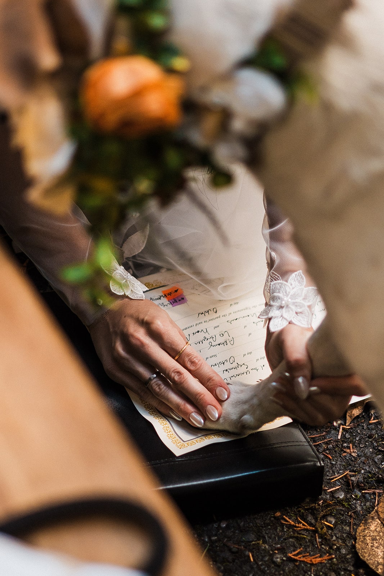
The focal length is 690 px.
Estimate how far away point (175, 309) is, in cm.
87.7
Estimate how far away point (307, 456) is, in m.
0.752
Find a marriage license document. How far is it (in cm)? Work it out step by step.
Position in the image: (213, 343)
Endpoints: (196, 449), (217, 300)
Size in pixels = √((217 − 196)² + (449 − 300)²) = 150 px
Physical size ≈ 18.6 cm
Depth = focal length × physical size ÷ size in pixels = 690 × 18.6 ÷ 150 = 85.6 cm
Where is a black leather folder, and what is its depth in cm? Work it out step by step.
Position in the image: (210, 465)
Endpoints: (42, 294), (295, 502)
Size in pixels = √((295 − 42)² + (502 − 294)²) = 328 px
Physical size ≈ 35.5 cm
Depth = focal length × physical size ÷ size in pixels = 690 × 35.5 ÷ 328 = 74.7 cm
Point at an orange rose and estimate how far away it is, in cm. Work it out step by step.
Position in the image: (131, 96)
Endpoints: (80, 90), (179, 100)
Size in pixels = √((179 − 80)² + (100 − 90)²) = 100 px
Physical size ≈ 6.3 cm
Depth = focal length × physical size ÷ size in pixels = 690 × 6.3 ÷ 100 = 43.5 cm
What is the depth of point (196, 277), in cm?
90.7
